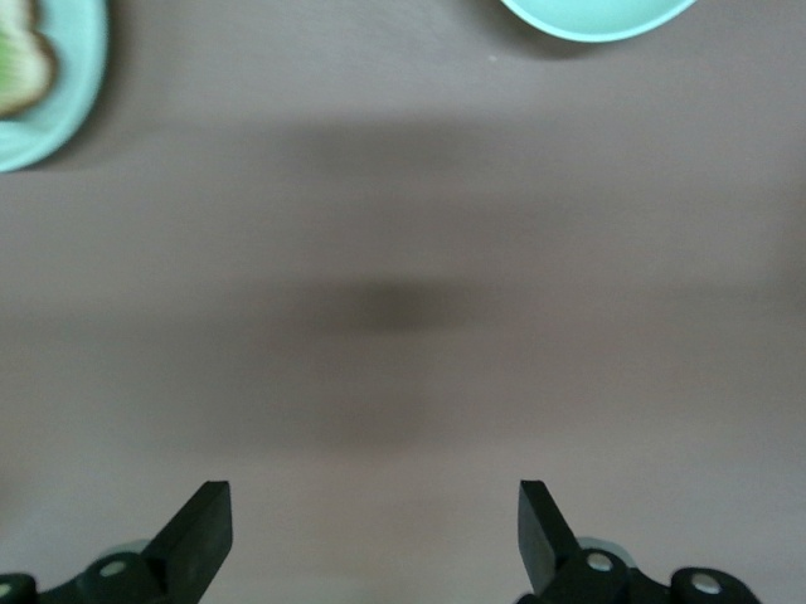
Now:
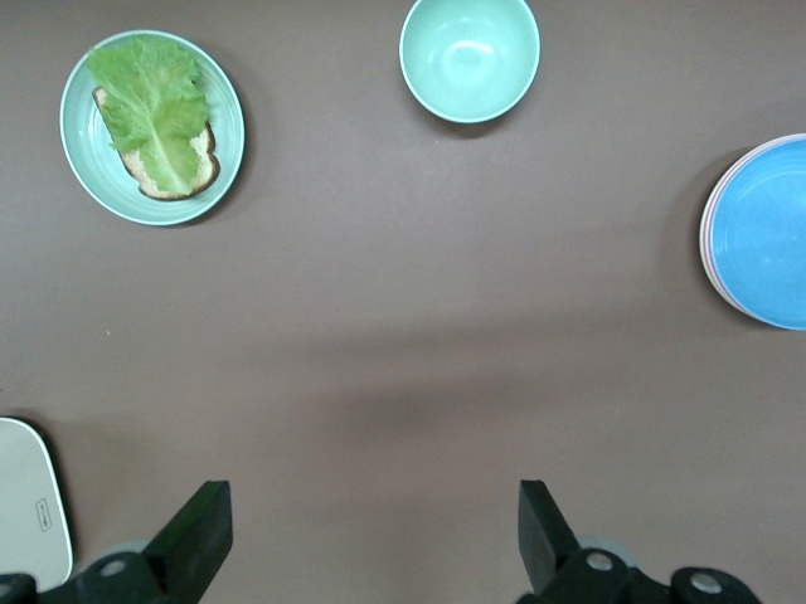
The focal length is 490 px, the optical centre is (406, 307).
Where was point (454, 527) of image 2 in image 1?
[437, 586]
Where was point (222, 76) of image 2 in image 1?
out of view
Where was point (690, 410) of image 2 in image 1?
[769, 484]
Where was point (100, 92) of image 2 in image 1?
out of view
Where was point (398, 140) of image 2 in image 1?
[421, 46]
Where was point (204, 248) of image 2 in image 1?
[58, 213]
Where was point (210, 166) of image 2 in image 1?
[38, 59]
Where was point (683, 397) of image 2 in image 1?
[766, 469]
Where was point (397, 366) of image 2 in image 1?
[382, 412]
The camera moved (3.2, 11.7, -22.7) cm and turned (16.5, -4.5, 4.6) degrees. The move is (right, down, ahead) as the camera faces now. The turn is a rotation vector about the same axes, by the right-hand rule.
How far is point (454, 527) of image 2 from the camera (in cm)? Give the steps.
In image 1: (437, 586)
Lens distortion: small
With the camera's turn undone = (437, 586) rotated by (-16.5, 4.5, -4.6) degrees = (524, 816)
Parallax in y = 816 − 527 = 289 px
Pixels from centre = 816 − 307 = 509 px
Depth = (focal length × move down − pixels from centre × move ahead) / parallax = (490 × 11.7 − 509 × (-22.7)) / 289 = (5733 − (-11554.3)) / 289 = 17287.3 / 289 = 59.8 cm
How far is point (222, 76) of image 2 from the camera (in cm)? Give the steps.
In image 1: out of view, so can't triangulate
Depth ≈ 50.9 cm
